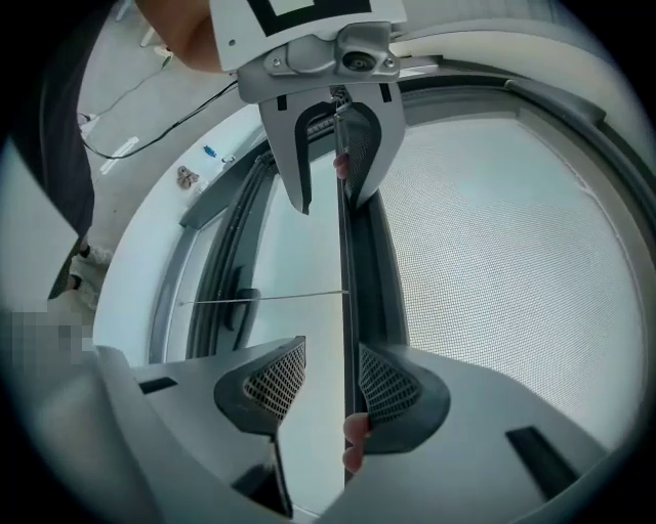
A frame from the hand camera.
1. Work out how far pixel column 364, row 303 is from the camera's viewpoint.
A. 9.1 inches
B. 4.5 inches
B
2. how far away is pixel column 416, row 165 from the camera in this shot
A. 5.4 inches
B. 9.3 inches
B
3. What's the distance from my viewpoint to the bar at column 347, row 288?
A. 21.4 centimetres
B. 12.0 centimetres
B
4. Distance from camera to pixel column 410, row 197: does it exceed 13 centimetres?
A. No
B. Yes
B
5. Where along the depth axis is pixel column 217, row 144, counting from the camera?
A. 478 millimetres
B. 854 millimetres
B
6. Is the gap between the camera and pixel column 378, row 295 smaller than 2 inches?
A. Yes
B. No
B
